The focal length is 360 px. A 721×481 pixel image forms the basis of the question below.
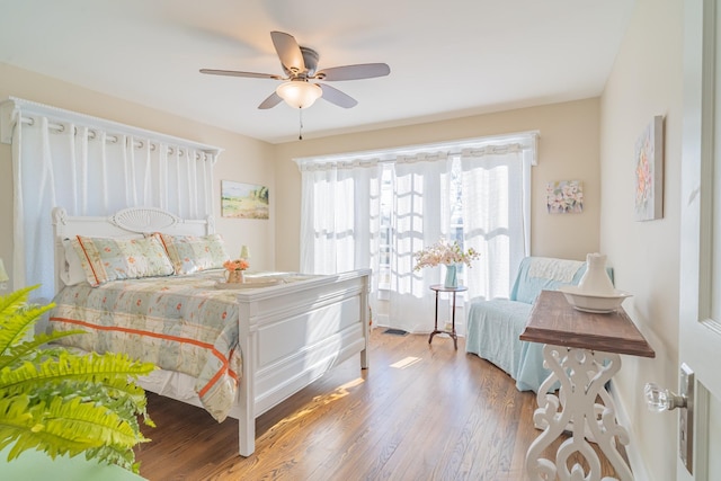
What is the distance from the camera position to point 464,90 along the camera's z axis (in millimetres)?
3273

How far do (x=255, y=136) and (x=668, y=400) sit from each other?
4964 mm

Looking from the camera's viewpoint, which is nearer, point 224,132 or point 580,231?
point 580,231

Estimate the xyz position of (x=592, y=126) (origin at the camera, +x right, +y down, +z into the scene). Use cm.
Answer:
(216, -106, 338)

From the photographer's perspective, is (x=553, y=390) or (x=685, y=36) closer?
(x=685, y=36)

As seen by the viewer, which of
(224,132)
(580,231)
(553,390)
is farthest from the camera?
(224,132)

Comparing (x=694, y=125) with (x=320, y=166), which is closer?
(x=694, y=125)

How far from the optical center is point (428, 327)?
4203 millimetres

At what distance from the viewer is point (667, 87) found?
4.79 feet

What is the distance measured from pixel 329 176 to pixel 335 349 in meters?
2.66

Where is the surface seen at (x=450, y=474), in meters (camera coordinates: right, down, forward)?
(0.44, 1.16, 1.79)

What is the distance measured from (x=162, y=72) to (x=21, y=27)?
0.83 m

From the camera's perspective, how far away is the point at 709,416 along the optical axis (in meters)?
0.63

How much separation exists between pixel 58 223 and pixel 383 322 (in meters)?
3.40

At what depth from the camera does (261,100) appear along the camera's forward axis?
355cm

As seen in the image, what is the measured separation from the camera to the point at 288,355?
89.0 inches

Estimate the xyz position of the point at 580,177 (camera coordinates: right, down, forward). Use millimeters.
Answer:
(2093, -600, 3434)

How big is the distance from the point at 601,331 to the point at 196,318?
202 centimetres

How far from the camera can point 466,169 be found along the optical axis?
155 inches

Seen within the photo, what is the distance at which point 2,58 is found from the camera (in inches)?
105

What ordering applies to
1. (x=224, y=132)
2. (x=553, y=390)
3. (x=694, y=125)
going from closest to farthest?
(x=694, y=125) → (x=553, y=390) → (x=224, y=132)

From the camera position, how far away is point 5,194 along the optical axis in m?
2.74

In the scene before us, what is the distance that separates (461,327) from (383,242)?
136cm
